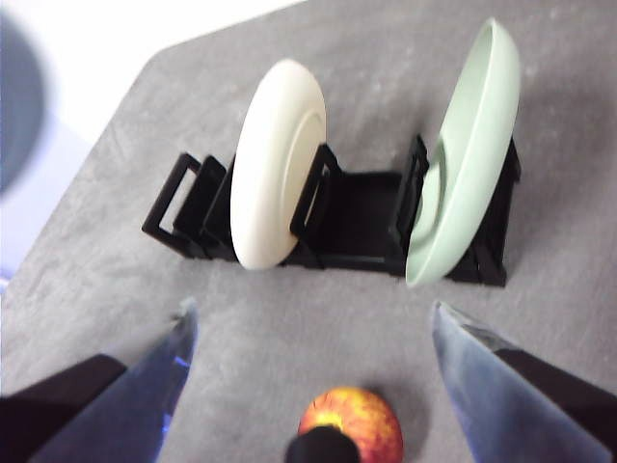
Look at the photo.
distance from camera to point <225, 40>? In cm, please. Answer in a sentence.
Point <225, 40> lies at roughly 85.4 centimeters from the camera.
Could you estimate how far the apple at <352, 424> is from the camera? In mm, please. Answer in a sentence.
The estimated depth of the apple at <352, 424> from the camera is 299 millimeters.
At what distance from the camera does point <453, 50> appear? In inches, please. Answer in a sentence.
Along the camera's viewing axis, point <453, 50> is 20.6 inches out.
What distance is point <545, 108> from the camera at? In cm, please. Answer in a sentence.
The range from the camera to point <545, 108> is 42.1 centimeters.
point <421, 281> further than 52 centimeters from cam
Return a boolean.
false
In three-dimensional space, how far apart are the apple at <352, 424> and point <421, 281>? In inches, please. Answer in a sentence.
As the crow flies, the apple at <352, 424> to point <421, 281> is 4.3 inches.
